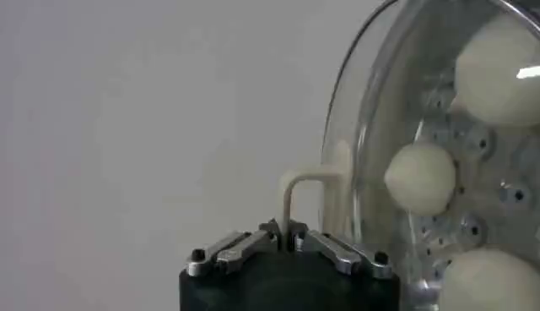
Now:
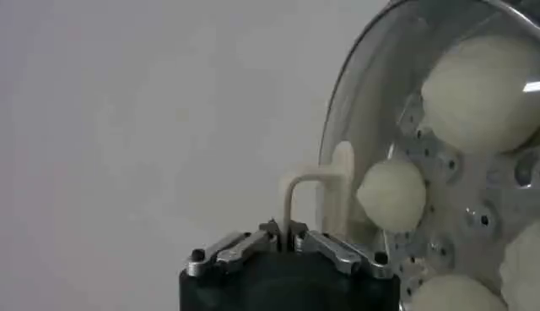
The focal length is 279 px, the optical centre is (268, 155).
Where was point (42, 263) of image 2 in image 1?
[73, 249]
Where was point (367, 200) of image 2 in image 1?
[394, 183]
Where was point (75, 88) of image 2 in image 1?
[106, 81]
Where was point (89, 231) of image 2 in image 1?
[116, 220]
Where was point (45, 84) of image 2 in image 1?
[78, 78]
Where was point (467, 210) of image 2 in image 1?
[502, 184]
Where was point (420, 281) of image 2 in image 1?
[449, 262]
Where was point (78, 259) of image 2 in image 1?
[105, 247]
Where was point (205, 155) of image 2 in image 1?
[228, 147]
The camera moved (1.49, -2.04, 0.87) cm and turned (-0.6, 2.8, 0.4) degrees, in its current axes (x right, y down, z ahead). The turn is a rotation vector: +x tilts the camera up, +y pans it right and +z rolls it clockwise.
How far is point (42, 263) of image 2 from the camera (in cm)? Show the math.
Same point in image 1: (73, 249)
Lens distortion: small
Corrected for the turn = (73, 249) rotated by (0.6, -2.8, -0.4) degrees = (53, 251)
Disparity in y = 251 - 263 = -12 px
Pixels from centre = 251 - 155 = 96 px
Depth = (focal length × move down - pixels from centre × move ahead) / disparity = (279 × (-2.04) - 96 × 0.87) / (-12) = (-569.16 - 83.52) / (-12) = -652.68 / (-12) = 54.4 cm
